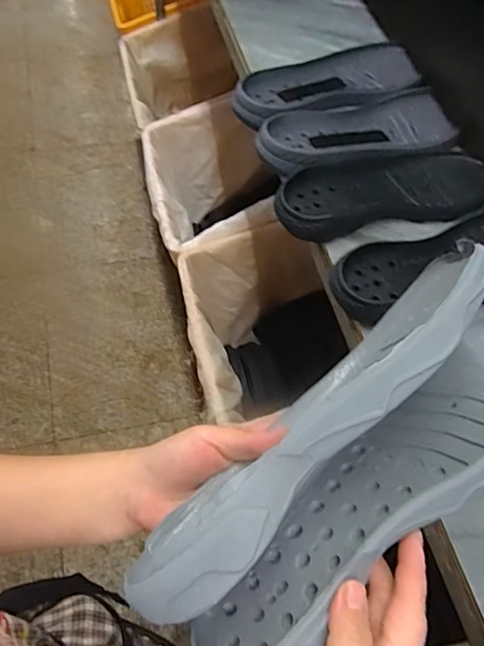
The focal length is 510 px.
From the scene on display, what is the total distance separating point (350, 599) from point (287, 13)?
93.6 cm

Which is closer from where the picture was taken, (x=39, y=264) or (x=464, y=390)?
(x=464, y=390)

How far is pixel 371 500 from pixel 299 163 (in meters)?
0.442

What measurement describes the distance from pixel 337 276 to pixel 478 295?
0.909 ft

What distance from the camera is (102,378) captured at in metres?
1.526

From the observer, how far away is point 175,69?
5.629ft

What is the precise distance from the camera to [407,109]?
753 millimetres

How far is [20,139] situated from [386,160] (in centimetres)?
186.5

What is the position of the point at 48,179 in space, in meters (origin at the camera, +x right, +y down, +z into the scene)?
(-0.747, -0.551, 1.956)

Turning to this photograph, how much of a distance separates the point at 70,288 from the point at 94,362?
31.2 cm

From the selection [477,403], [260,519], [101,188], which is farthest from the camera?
[101,188]

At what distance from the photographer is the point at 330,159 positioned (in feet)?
2.119

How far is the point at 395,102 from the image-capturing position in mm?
757

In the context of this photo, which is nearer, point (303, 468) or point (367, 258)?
point (303, 468)

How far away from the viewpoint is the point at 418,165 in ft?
2.211

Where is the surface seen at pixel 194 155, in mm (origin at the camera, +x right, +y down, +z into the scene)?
(-143, -490, 1527)

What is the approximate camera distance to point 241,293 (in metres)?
1.280

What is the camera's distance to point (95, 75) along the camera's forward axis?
231.3cm

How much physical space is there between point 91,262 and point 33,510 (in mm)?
1527

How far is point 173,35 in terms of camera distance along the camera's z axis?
1704 mm

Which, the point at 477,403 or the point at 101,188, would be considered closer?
the point at 477,403

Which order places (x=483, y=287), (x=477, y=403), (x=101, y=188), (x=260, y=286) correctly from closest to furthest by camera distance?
(x=483, y=287), (x=477, y=403), (x=260, y=286), (x=101, y=188)

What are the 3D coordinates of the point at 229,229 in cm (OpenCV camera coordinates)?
(-3.2, -21.7, 120.4)
